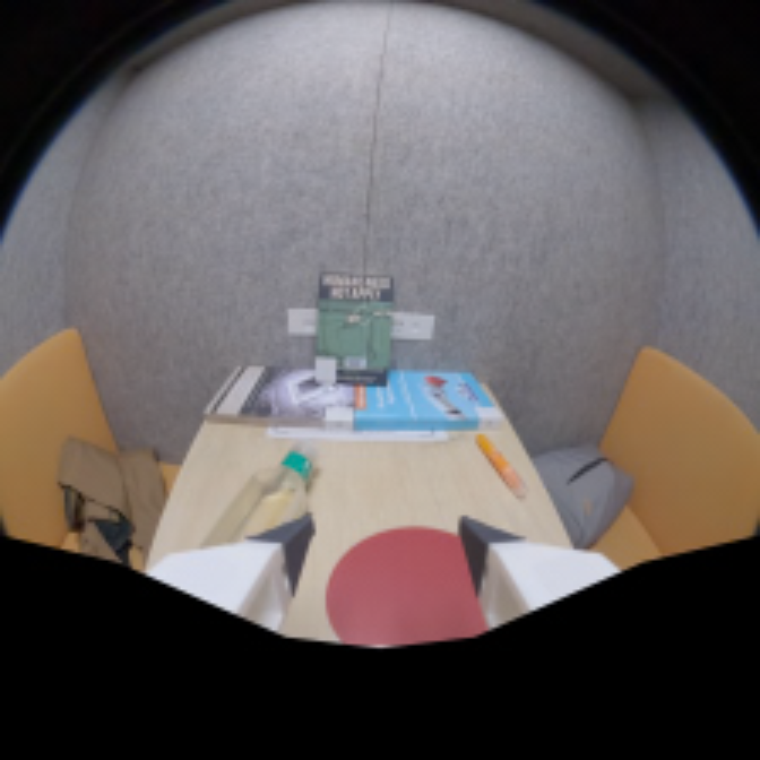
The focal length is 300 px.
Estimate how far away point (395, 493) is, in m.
0.354
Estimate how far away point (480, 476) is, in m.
0.386
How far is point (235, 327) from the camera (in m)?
0.564
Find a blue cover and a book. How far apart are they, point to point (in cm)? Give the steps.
Blue cover: pixel (408, 398), depth ≈ 52.5 cm
Book: pixel (354, 313), depth ≈ 53.6 cm
Offset across the image ≈ 18.4 cm
Depth offset = 53.6 - 52.5 = 1.1 cm
Distance = √(offset across the image² + depth offset²) = √(18.4² + 1.1²) = 18.4 cm
